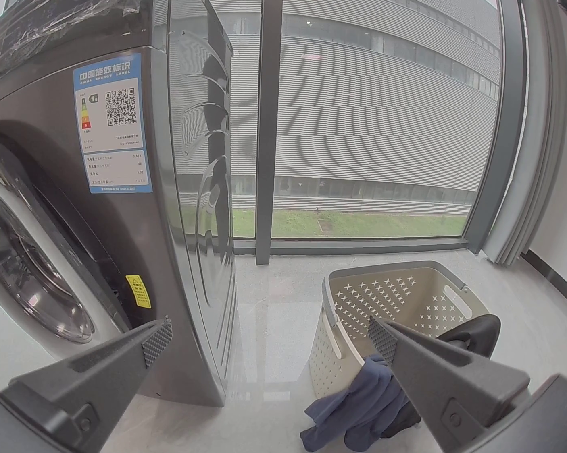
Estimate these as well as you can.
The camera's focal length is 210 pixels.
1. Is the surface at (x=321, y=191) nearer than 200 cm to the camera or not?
Yes.
